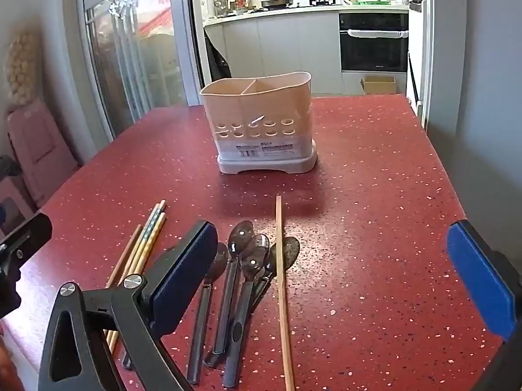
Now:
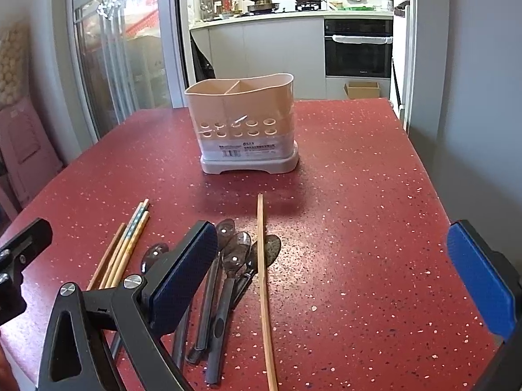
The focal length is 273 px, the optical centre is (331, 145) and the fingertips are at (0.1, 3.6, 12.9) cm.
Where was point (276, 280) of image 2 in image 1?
[294, 283]
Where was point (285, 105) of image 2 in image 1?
[303, 104]
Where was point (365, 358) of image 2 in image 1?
[382, 362]
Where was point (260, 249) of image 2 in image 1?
[278, 251]
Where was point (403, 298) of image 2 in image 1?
[421, 302]
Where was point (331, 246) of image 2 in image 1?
[350, 248]
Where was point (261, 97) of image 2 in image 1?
[279, 97]
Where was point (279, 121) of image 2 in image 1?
[297, 121]
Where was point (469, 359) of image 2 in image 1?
[484, 364]
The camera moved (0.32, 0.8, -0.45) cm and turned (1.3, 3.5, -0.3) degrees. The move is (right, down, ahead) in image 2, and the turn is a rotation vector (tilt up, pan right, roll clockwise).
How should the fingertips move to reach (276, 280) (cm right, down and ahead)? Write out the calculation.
Match in image 1: (294, 283)
Lens distortion: noticeable, but triangulation still works here
Corrected for the turn = (294, 283) rotated by (-1.3, -3.5, 0.3) degrees = (276, 292)
Parallax in y = 292 - 280 = 12 px
Pixels from centre = 292 - 145 = 147 px
Depth = (focal length * move down - pixels from centre * move ahead) / parallax = (273 * 0.8 - 147 * (-0.45)) / 12 = (218.4 - (-66.15)) / 12 = 284.55 / 12 = 23.7 cm
Right of the camera ~ -5.3 cm
Down from the camera ~ 13.0 cm
Offset = (right, down, depth) - fingertips = (-5.3, 13.0, 23.7) - (0.1, 3.6, 12.9) = (-5.4, 9.4, 10.8) cm
Is that point where the fingertips would close? no
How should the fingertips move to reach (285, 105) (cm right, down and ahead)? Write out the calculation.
Match in image 1: (303, 104)
Lens distortion: small
Corrected for the turn = (303, 104) rotated by (-1.3, -3.5, 0.3) degrees = (286, 110)
Parallax in y = 110 - 105 = 5 px, too small to triangulate
Depth by eye ~ 35.7 cm
Right of the camera ~ -6.1 cm
Down from the camera ~ -5.4 cm
Offset = (right, down, depth) - fingertips = (-6.1, -5.4, 35.7) - (0.1, 3.6, 12.9) = (-6.2, -9.0, 22.8) cm
Is that point where the fingertips would close? no
